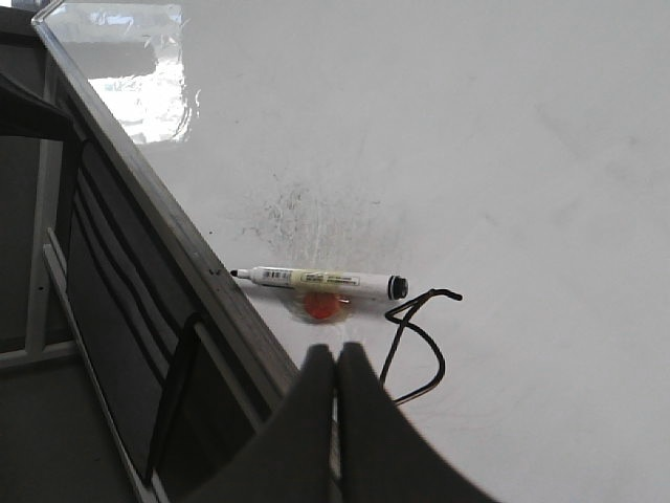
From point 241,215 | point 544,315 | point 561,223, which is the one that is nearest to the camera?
point 544,315

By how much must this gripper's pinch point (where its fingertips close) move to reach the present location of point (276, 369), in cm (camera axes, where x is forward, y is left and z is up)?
(23.0, 4.3, -5.5)

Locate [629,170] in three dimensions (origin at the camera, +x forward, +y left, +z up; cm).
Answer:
(31.7, -17.8, 4.3)

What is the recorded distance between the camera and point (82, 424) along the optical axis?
119.0 cm

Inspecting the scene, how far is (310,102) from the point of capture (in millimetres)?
465

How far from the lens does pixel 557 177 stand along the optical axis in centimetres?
33.4

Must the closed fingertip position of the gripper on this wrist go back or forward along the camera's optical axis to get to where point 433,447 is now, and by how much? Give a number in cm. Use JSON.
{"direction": "back", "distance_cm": 4.3}

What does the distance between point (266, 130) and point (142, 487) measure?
52.8 centimetres

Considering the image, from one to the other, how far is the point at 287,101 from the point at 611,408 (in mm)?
357

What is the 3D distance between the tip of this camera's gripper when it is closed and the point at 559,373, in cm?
20.6

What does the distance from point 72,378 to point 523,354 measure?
1279 mm

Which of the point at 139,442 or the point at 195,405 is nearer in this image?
the point at 195,405

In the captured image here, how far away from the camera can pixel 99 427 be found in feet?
3.933

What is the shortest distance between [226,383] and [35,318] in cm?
86.9

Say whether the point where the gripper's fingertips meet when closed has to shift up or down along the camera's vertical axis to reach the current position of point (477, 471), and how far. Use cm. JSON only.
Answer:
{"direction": "down", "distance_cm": 9.0}

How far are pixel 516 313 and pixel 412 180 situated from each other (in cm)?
12.7

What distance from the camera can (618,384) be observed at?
0.267m

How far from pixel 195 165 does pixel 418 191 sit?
0.743ft

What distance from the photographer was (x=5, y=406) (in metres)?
1.172

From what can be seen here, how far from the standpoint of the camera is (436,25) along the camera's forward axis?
44.3 centimetres

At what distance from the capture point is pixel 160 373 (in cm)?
59.6

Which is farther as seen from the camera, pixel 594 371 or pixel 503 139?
pixel 503 139

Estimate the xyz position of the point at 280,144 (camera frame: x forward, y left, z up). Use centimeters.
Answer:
(45.6, 5.2, 8.6)

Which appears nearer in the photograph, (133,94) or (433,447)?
(433,447)

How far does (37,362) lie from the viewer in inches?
48.57

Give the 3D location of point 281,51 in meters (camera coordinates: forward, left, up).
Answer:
(0.515, 0.058, 0.189)

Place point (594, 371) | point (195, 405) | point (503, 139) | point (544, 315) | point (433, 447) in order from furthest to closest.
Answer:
point (195, 405) → point (503, 139) → point (544, 315) → point (594, 371) → point (433, 447)
